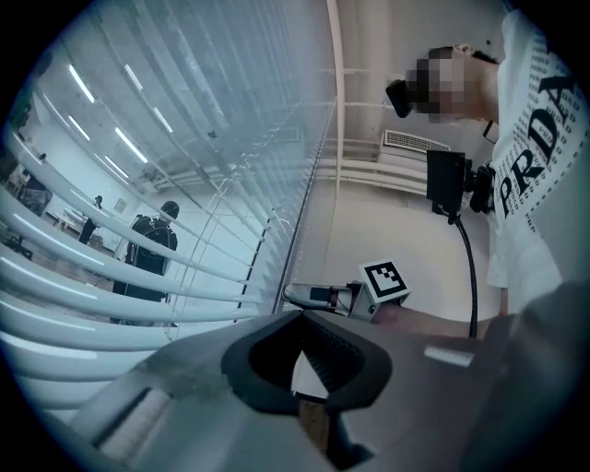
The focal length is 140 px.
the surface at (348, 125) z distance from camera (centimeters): 182.5
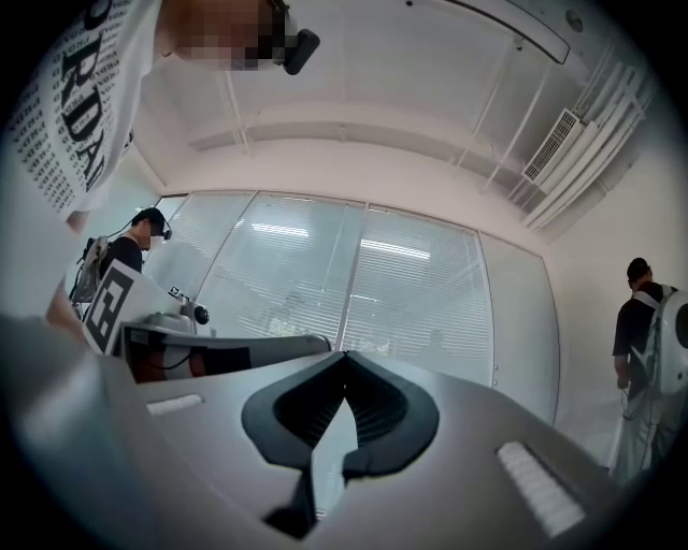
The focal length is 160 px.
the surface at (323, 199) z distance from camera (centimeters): 151.5
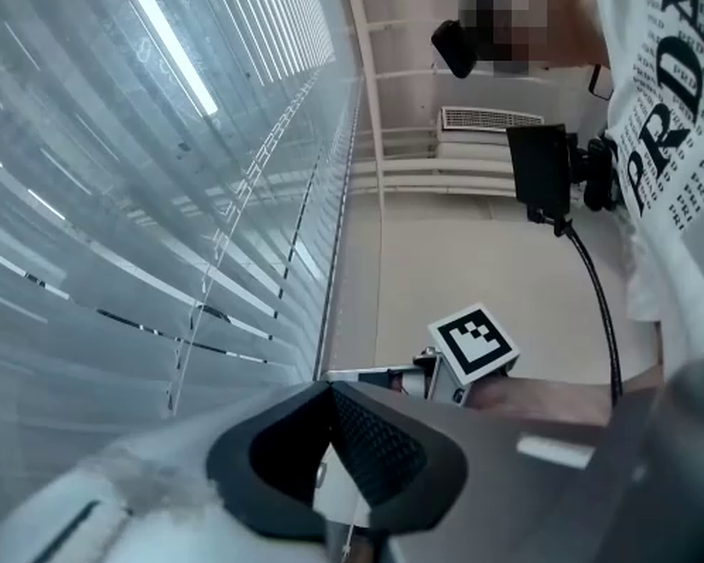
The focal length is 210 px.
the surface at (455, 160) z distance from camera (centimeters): 176.2
